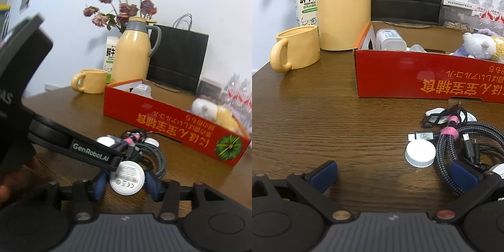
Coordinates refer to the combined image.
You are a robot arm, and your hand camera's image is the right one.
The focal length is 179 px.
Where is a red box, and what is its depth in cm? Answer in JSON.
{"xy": [443, 79], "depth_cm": 23.0}
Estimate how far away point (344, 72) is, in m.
0.313
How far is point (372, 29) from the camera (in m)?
0.364
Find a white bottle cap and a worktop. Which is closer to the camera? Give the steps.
White bottle cap: at (420, 153), depth ≈ 16.7 cm
Worktop: at (300, 127), depth ≈ 19.7 cm
Comparison: 16.7 < 19.7
Closer to the camera: white bottle cap
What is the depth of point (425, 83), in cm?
23.3
